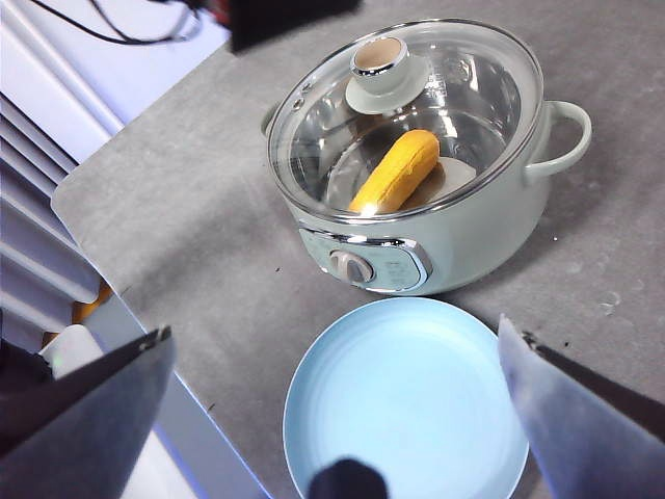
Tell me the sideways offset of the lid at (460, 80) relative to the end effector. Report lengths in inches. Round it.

Relative to the jaws, the side-to-side position of the lid at (460, 80) is 5 inches right.

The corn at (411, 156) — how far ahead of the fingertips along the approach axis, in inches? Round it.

Counting only the direction the gripper points, the corn at (411, 156) is ahead of the jaw tips by 13 inches.

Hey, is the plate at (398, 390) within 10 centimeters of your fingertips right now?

Yep.

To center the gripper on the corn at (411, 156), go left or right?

To center on the corn at (411, 156), the arm must translate right.

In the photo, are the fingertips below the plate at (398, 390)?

Nope.

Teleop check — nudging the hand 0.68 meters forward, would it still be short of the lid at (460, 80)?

Nope.

